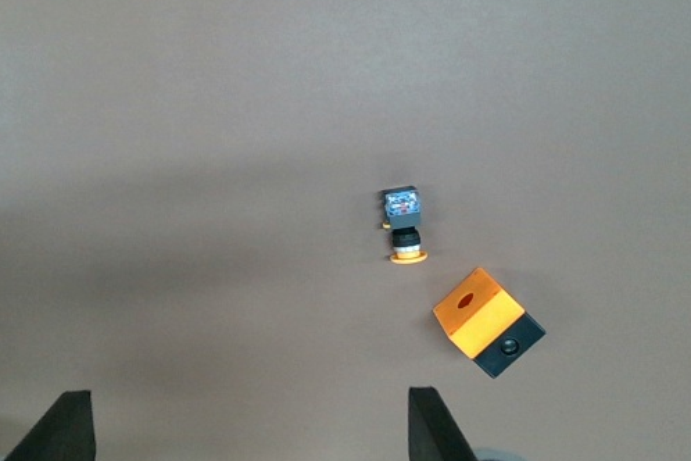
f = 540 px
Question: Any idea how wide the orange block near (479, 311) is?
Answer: 2.7 in

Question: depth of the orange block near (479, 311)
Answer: 20.3 in

